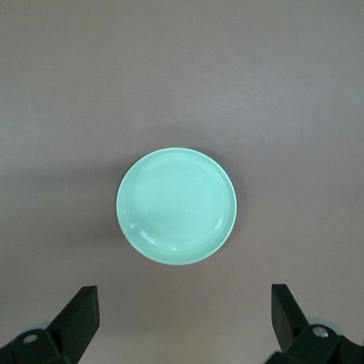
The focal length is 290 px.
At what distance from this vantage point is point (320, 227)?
0.503 metres

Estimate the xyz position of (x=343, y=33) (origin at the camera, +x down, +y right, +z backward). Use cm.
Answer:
(-23.9, 25.9, -45.0)

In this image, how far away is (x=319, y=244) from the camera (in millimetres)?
508

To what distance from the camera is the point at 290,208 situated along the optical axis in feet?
1.644

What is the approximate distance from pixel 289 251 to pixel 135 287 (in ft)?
0.939

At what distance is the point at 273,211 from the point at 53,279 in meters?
0.415

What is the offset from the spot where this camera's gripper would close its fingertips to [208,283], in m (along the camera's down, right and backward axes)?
(0.126, 0.046, -0.368)

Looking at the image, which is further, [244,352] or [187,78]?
[244,352]

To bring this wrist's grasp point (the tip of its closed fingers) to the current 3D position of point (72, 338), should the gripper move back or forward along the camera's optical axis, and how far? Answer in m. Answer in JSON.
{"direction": "back", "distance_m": 0.041}

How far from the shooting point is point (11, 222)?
53.3 cm

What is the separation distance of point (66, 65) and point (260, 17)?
32.0cm

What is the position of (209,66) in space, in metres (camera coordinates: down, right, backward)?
(-0.187, 0.045, -0.471)

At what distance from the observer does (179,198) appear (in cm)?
50.7

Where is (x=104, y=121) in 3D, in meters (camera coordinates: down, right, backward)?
(-0.100, -0.127, -0.496)

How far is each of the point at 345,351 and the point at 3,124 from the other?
56.2 cm

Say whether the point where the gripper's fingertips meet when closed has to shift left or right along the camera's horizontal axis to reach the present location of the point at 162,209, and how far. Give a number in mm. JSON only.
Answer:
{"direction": "left", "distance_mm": 35}

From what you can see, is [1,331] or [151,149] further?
[1,331]

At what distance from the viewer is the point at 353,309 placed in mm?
524

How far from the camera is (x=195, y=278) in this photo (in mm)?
531

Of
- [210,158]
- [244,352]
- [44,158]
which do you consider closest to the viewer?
[210,158]

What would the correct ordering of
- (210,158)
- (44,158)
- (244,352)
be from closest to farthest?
(210,158)
(44,158)
(244,352)

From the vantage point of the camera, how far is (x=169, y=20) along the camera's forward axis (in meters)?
0.465

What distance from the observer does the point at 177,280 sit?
1.752 ft

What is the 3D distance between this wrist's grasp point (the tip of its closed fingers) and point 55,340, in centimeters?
7.0

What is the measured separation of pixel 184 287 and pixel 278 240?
0.191 m

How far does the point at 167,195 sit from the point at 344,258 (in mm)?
340

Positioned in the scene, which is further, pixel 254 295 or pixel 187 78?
pixel 254 295
